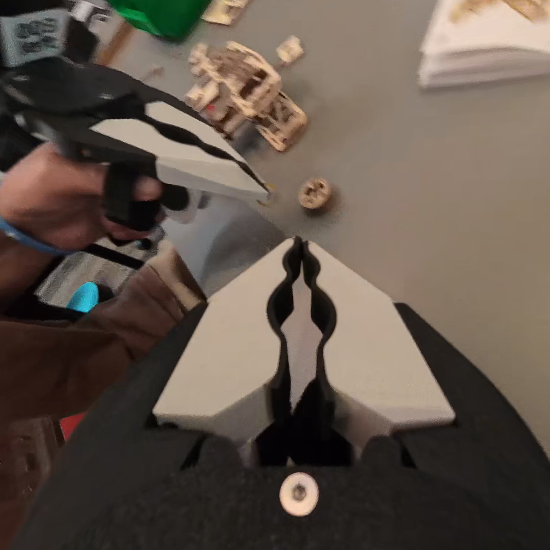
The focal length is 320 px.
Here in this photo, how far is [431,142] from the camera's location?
201 millimetres

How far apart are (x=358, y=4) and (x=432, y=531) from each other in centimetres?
39.0

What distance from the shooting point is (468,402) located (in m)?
0.063

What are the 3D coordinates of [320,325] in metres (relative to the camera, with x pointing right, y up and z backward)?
(0.016, -0.017, -0.107)

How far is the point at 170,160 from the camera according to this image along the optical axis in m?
0.186

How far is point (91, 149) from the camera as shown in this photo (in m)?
0.180

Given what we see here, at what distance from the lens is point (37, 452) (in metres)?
0.235

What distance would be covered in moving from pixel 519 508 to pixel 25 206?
0.952 ft

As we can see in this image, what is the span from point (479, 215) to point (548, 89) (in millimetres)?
83

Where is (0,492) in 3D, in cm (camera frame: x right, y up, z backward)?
(-16.5, -13.2, -21.1)

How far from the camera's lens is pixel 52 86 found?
0.200m

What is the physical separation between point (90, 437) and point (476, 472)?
0.072 metres

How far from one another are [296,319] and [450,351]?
150 mm

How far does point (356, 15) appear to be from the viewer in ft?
0.949

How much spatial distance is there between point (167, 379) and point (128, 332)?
304 millimetres

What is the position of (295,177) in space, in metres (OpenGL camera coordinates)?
(0.020, 0.084, -0.270)

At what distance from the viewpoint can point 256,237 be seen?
275 millimetres

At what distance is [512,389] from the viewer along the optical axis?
5.31 inches
